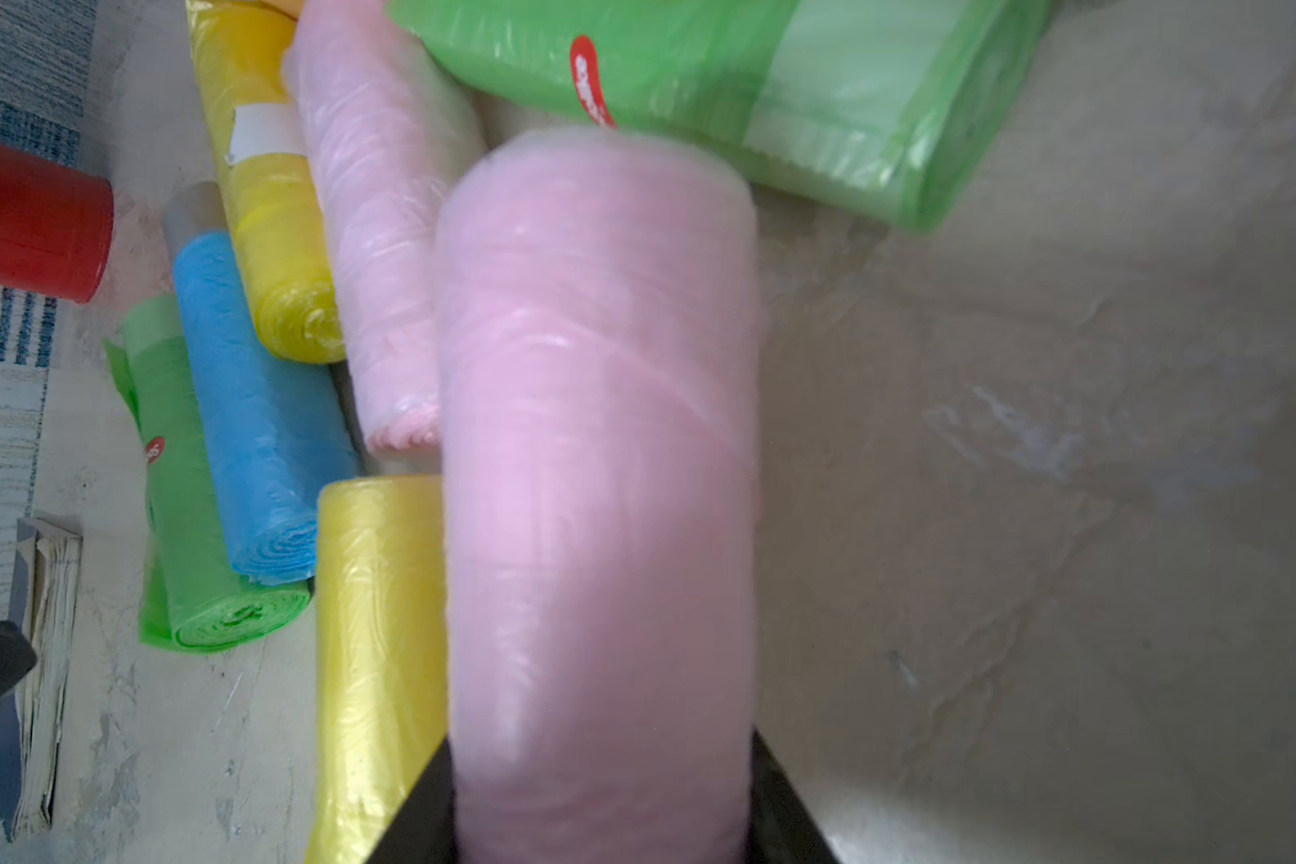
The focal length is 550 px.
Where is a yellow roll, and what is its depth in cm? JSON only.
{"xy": [240, 33], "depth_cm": 21.0}
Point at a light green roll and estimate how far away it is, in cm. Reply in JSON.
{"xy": [207, 609], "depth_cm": 19.6}
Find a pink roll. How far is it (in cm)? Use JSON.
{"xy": [600, 282], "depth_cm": 7.6}
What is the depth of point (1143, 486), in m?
0.097
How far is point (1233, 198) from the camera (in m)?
0.094
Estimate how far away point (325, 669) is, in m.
0.149
